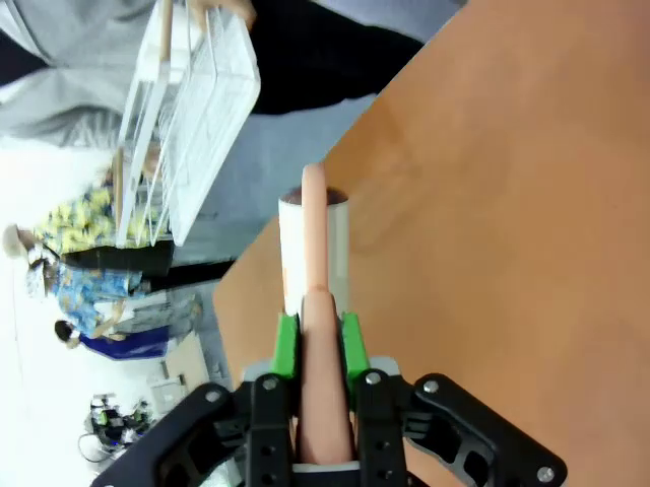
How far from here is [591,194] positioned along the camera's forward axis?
27.3cm

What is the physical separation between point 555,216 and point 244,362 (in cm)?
81.8

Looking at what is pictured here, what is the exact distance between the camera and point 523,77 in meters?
0.31

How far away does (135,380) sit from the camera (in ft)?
15.12

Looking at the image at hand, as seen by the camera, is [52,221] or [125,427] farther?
[52,221]

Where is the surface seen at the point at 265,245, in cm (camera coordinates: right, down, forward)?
(-12.6, -1.0, 76.6)

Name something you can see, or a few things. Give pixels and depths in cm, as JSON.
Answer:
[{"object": "lint roller", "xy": [314, 237], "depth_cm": 19.8}]

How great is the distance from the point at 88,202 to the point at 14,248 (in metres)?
0.60

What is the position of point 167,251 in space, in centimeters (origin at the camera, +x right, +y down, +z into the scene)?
(-84.9, 0.7, 184.6)

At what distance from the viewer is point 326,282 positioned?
0.20m

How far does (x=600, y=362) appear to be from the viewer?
0.889 feet

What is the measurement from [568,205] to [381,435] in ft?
1.00

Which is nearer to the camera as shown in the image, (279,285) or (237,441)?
(237,441)

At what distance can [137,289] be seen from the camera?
2.17 m

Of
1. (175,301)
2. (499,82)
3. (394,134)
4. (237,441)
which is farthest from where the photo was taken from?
(175,301)

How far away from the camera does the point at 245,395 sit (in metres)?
0.12

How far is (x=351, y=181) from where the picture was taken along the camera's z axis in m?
0.54

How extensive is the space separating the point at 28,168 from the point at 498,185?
4352mm
